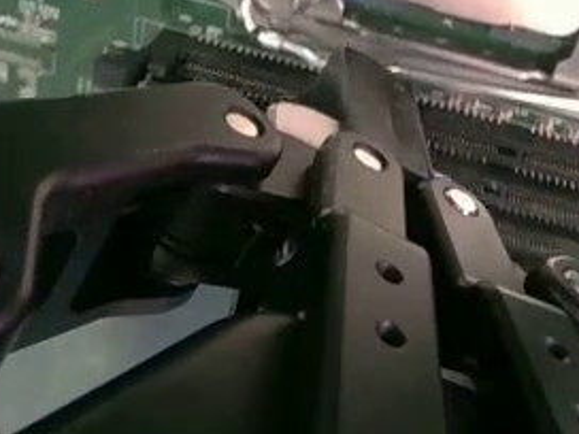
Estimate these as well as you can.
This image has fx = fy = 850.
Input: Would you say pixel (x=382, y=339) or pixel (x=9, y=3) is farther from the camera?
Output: pixel (x=9, y=3)
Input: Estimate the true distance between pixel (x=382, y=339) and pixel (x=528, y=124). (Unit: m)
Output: 0.100
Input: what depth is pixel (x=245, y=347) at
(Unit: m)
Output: 0.085
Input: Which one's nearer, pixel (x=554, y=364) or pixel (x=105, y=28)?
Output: pixel (x=554, y=364)
